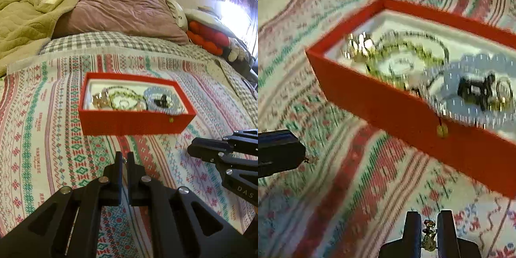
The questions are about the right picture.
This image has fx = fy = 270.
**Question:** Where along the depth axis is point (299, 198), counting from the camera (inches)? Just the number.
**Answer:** 7.3

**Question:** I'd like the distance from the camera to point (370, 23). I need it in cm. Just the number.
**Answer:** 23.2

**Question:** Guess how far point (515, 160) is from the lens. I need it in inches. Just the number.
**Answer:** 5.0

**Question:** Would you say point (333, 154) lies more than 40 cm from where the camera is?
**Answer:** no

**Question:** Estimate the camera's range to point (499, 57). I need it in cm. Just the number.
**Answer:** 17.6

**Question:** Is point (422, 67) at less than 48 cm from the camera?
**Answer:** yes

